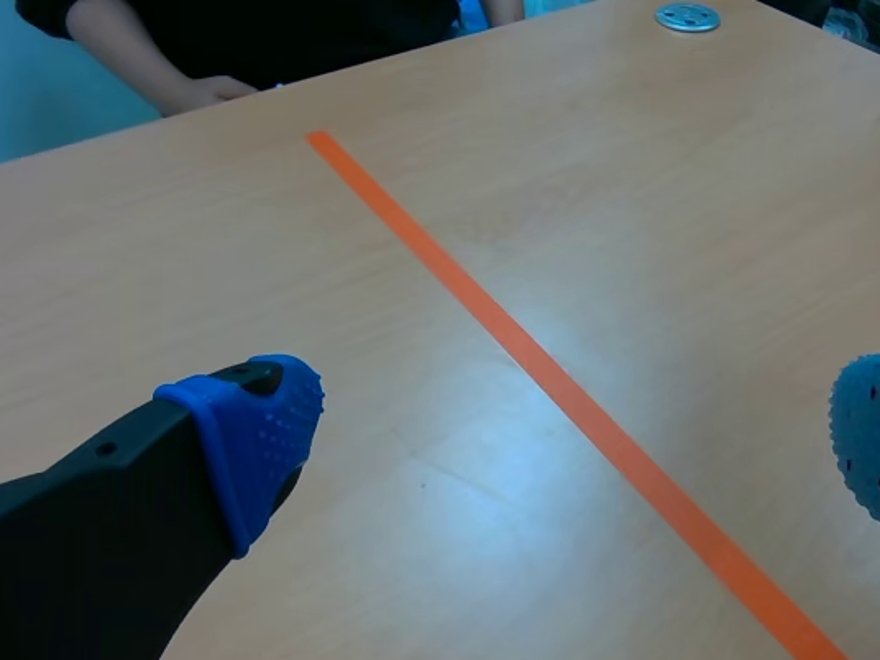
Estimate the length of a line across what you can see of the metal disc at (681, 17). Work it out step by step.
Real size ≈ 7.4 cm
Opposite edges: (655, 17), (719, 17)
Size in the image = 719 - 655 = 64 px
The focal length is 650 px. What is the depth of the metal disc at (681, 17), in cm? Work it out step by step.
Depth = focal length × real size / size in the image = 650 × 7.4 / 64 = 75.2 cm
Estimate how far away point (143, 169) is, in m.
0.51
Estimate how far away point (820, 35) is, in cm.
71.0
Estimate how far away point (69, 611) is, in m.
0.07
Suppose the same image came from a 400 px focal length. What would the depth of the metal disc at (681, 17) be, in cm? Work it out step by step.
Depth = focal length × real size / size in the image = 400 × 7.4 / 64 = 46.2 cm
